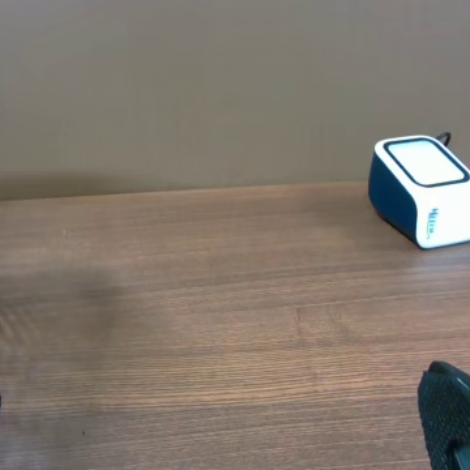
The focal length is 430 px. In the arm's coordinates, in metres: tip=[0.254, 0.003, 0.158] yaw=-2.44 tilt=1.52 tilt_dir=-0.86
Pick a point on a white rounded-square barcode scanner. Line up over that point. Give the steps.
White rounded-square barcode scanner: pixel (428, 195)
Where the gripper would land: below the image
Gap right in the image ~ 0.219 m
Gap up in the image ~ 0.336 m
Image right, in the arm's axes = (cos(yaw), sin(yaw)) = (cos(-2.44), sin(-2.44)) = (-0.764, -0.645)
Image up, in the arm's axes = (-sin(yaw), cos(yaw)) = (0.645, -0.764)
Move = gap right * image right + gap up * image up = 0.219 * (-0.764, -0.645) + 0.336 * (0.645, -0.764) = (0.049, -0.398) m
Goal = tip + move = (0.254, 0.003) + (0.049, -0.398) = (0.303, -0.395) m
Length of the move = sqrt(0.049**2 + (-0.398)**2) = 0.401 m
Lined up before the move (within 0.02 m)? 0.401 >= 0.02, so no
